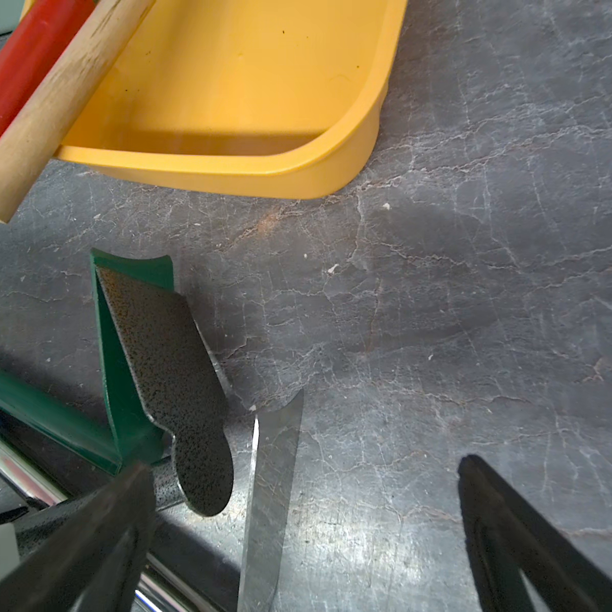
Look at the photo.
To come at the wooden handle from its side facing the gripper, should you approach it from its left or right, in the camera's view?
right

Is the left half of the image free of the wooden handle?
no

